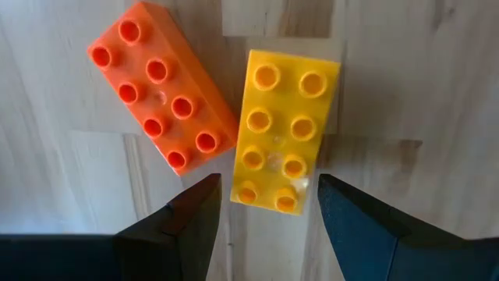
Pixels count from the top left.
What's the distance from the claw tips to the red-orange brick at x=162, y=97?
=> 5.9 cm
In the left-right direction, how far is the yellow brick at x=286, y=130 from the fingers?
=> 0.3 cm to the right
